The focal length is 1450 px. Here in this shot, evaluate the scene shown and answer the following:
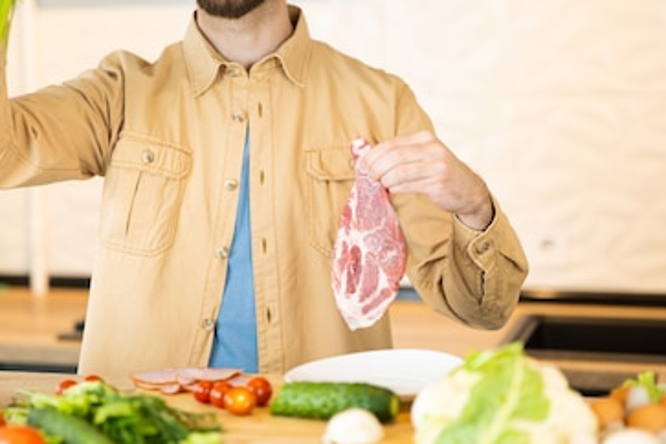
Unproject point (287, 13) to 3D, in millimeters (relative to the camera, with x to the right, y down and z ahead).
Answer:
(-89, -405, 2800)

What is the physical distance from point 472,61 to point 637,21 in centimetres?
44

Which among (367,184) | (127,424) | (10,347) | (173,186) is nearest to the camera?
(127,424)

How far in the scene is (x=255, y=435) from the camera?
1.95m

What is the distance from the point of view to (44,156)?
2.53 meters

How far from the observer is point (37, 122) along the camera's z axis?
254cm

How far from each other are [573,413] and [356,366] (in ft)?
1.80

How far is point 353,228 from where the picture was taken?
226 centimetres

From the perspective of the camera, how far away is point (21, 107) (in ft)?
8.24

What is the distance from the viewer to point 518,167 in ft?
12.9

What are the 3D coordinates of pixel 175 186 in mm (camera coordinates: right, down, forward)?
(-292, -66, 2672)

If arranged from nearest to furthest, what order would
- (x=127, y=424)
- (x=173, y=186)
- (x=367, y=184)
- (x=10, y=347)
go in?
1. (x=127, y=424)
2. (x=367, y=184)
3. (x=173, y=186)
4. (x=10, y=347)

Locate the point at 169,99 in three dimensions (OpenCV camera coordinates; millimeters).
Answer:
(-311, -233, 2742)

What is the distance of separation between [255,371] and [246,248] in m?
0.22

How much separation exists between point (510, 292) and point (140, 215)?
27.4 inches

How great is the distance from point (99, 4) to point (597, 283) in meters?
1.59

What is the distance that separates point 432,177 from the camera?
6.95ft

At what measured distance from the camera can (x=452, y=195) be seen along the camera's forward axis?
7.17 ft

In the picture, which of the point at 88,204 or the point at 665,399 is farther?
the point at 88,204

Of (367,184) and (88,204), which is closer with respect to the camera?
(367,184)

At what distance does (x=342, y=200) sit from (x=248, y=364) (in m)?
0.35

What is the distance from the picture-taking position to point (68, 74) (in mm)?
4136

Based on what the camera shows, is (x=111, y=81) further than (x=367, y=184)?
Yes
